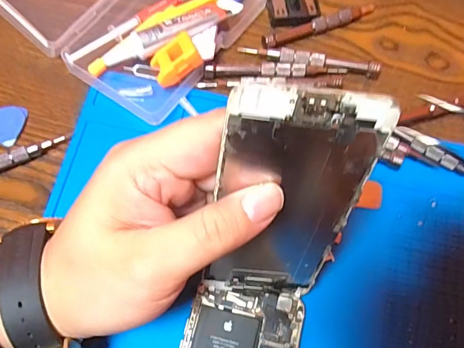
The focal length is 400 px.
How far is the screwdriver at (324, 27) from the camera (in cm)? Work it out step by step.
Edges: (262, 43), (375, 8)
Real span across the view ≈ 9.1 cm
Span in pixels = √((375 − 262)² + (43 − 8)²) = 118 px
Depth = focal length × real span ÷ span in pixels = 400 × 9.1 ÷ 118 = 30.8 cm
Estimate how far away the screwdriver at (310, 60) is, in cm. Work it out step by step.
Edges: (237, 48), (380, 73)
Real span across the view ≈ 10.9 cm
Span in pixels = √((380 − 237)² + (73 − 48)²) = 145 px
Depth = focal length × real span ÷ span in pixels = 400 × 10.9 ÷ 145 = 30.1 cm
